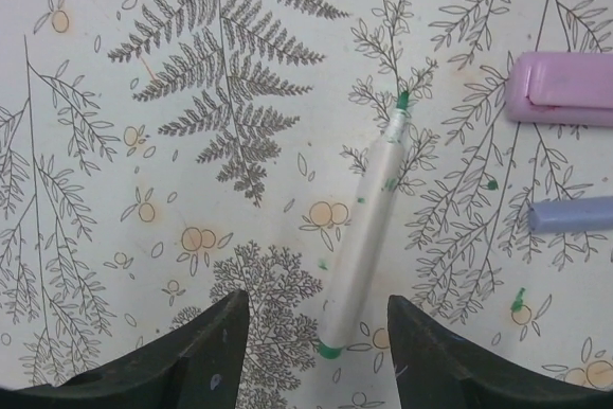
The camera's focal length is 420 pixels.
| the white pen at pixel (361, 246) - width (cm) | 1.5 |
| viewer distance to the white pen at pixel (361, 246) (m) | 0.176 |
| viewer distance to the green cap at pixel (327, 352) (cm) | 18.4 |
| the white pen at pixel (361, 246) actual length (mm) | 114 |
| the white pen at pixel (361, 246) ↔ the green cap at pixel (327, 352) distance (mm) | 49 |
